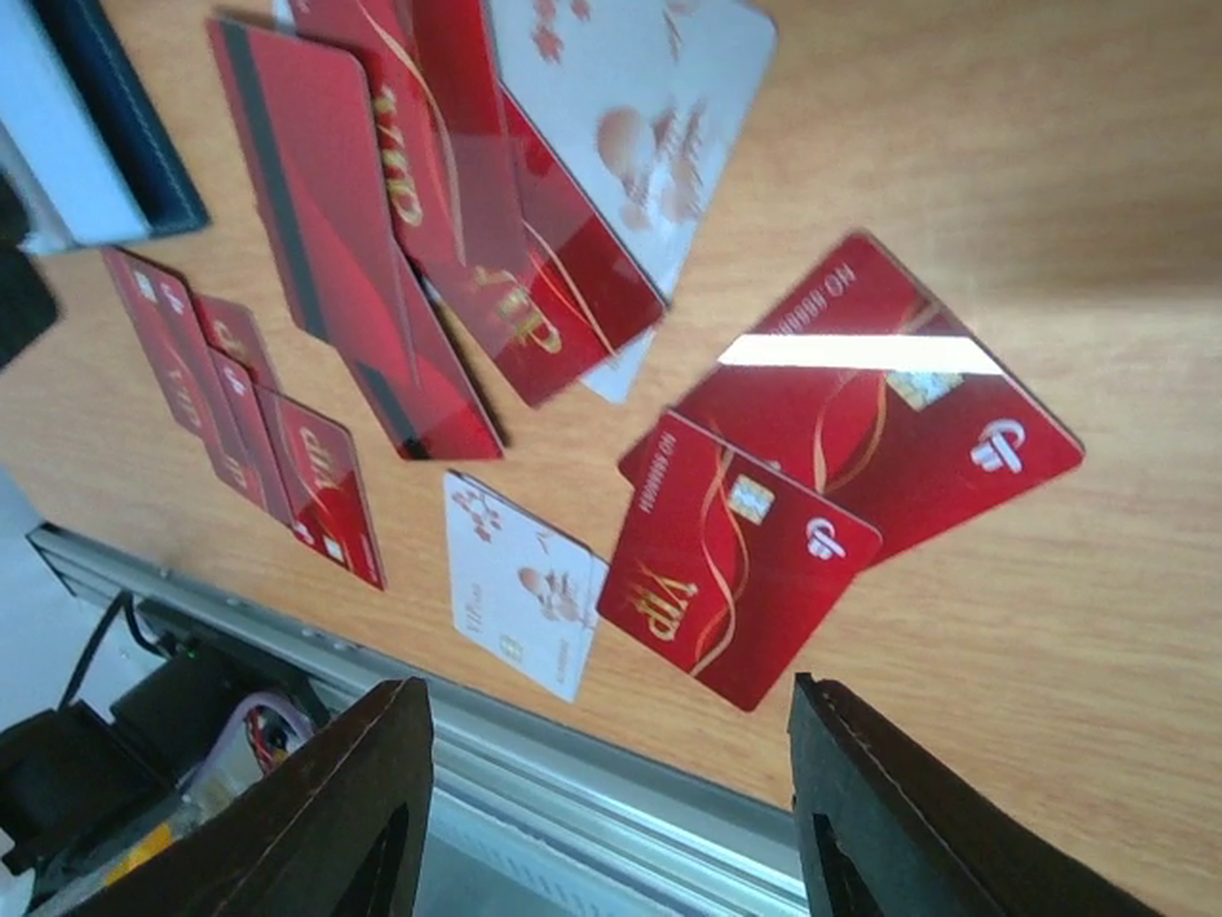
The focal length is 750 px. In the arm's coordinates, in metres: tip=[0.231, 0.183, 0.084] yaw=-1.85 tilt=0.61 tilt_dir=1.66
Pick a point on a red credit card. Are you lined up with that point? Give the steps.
Red credit card: at (732, 562)
Where the gripper would land if it went straight down: (828, 425)
Gap right in the picture ~ -0.016 m
Gap up in the picture ~ -0.047 m
Picture right, in the arm's axes = (cos(yaw), sin(yaw)) = (cos(-1.85), sin(-1.85)) = (-0.276, -0.961)
Picture up, in the arm's axes = (-sin(yaw), cos(yaw)) = (0.961, -0.276)
Move = gap right * picture right + gap up * picture up = -0.016 * (-0.276, -0.961) + (-0.047) * (0.961, -0.276) = (-0.041, 0.028) m
Target = tip + move = (0.231, 0.183) + (-0.041, 0.028) = (0.190, 0.211) m
Distance to move = sqrt((-0.041)**2 + 0.028**2) = 0.050 m
Lined up (within 0.02 m)? 0.050 >= 0.02, so no
